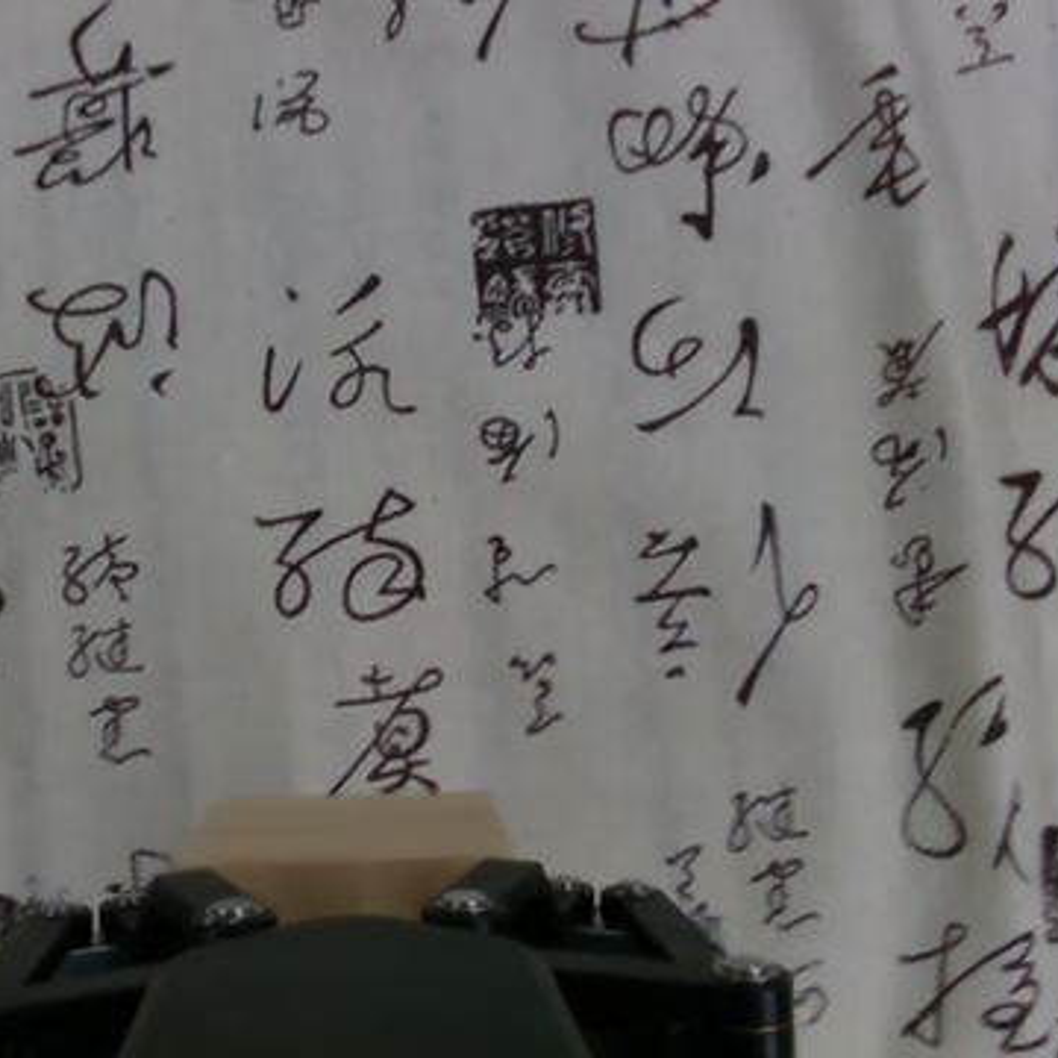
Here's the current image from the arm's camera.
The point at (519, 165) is 0 millimeters above the table.
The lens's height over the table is 334 millimeters.
